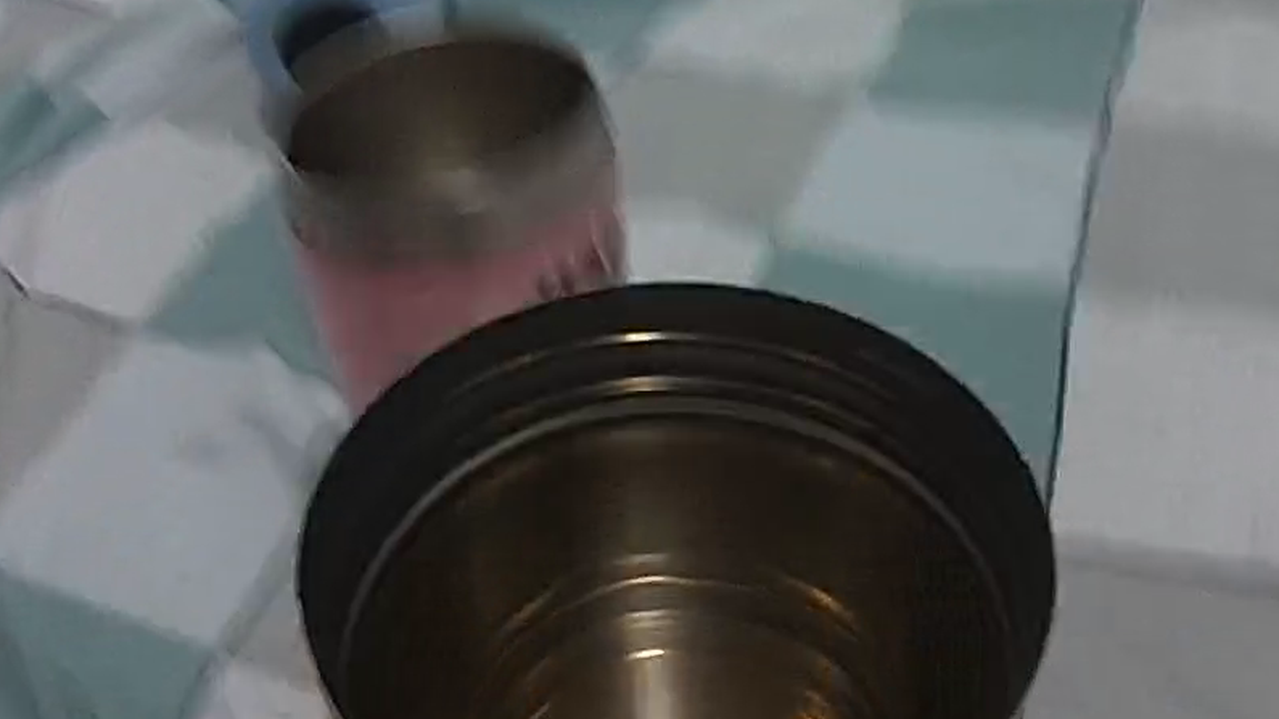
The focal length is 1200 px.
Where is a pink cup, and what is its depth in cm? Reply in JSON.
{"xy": [459, 224], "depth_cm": 24.2}
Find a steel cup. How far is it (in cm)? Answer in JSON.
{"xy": [681, 647], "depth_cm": 13.5}
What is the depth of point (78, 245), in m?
0.404
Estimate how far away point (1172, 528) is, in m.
0.296
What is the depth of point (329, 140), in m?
0.273
